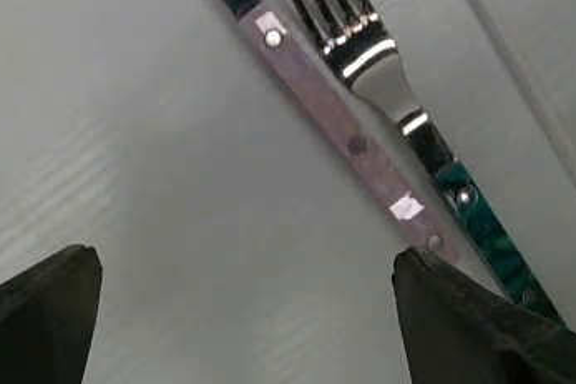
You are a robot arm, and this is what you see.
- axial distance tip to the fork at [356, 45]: 0.095 meters
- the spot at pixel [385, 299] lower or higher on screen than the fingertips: lower
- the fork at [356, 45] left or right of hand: right
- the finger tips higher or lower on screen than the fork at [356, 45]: lower
